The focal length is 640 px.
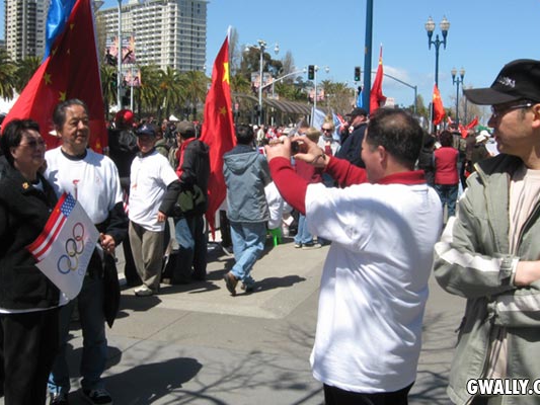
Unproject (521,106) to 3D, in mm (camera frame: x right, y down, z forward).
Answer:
(887, -338, 2274)

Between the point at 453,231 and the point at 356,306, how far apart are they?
0.54 m

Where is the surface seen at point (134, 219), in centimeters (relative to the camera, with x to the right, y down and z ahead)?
(-152, 19, 718)

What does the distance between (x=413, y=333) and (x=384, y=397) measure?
0.97ft

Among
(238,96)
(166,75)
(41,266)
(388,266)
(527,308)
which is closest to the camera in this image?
(527,308)

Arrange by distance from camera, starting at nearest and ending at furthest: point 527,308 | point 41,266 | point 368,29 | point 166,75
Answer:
point 527,308 → point 41,266 → point 368,29 → point 166,75

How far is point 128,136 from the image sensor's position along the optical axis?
822 cm

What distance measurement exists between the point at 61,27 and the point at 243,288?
11.2 ft

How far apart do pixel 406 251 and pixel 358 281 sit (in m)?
0.23

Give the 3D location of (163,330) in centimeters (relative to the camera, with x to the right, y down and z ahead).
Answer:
(-99, 119, 599)

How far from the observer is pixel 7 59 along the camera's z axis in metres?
55.1

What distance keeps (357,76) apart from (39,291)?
42.5 metres

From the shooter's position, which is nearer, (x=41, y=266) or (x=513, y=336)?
(x=513, y=336)

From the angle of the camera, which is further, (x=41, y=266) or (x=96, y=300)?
(x=96, y=300)

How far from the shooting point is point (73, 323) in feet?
20.3

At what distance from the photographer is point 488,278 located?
216cm

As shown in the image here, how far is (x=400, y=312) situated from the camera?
2687 millimetres

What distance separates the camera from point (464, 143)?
1726 cm

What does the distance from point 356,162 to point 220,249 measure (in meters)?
3.07

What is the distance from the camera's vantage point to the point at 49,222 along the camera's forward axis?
355cm

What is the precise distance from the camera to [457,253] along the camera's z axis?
2.27 m

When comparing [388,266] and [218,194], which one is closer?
[388,266]

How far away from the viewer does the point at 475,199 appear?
233 centimetres
